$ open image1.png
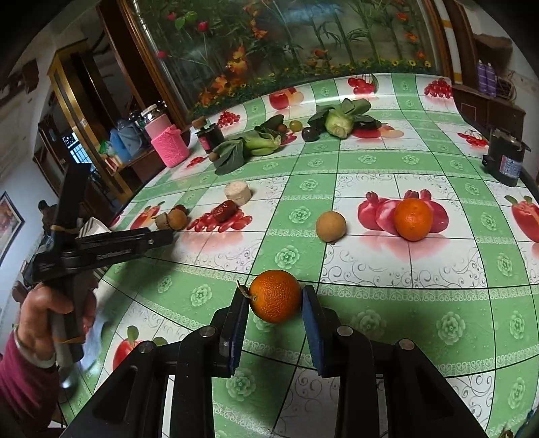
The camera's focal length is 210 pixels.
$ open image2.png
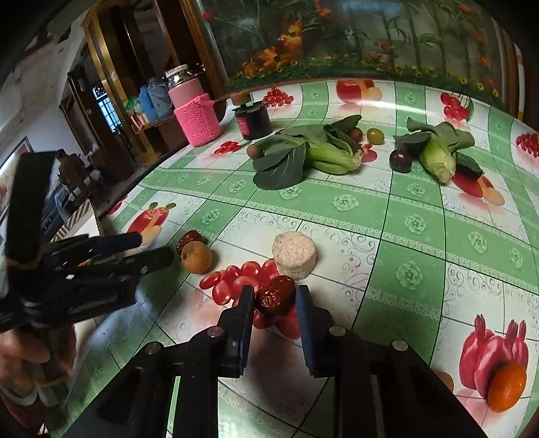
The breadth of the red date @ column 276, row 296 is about 0.030 meters.
